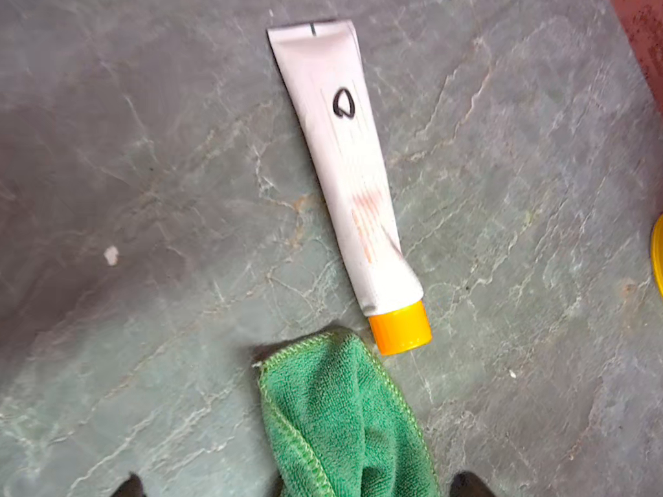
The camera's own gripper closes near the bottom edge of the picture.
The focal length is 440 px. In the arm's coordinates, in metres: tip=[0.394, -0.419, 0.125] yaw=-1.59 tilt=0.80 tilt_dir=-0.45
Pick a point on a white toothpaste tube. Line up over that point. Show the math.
White toothpaste tube: at (314, 49)
Going straight down, the gripper lands at: (205, 430)
Gap right in the image ≈ 0.047 m
Gap up in the image ≈ 0.181 m
Image right, in the arm's axes = (cos(yaw), sin(yaw)) = (cos(-1.59), sin(-1.59)) = (-0.019, -1.000)
Image up, in the arm's axes = (-sin(yaw), cos(yaw)) = (1.000, -0.019)
Move = gap right × image right + gap up × image up = 0.047 × (-0.019, -1.000) + 0.181 × (1.000, -0.019) = (0.180, -0.050) m
New position = tip + move = (0.394, -0.419) + (0.180, -0.050) = (0.574, -0.469) m
Length of the move = √(0.180² + (-0.050)²) = 0.187 m
Already lined up (within 0.02 m)? 0.187 ≥ 0.02, so no
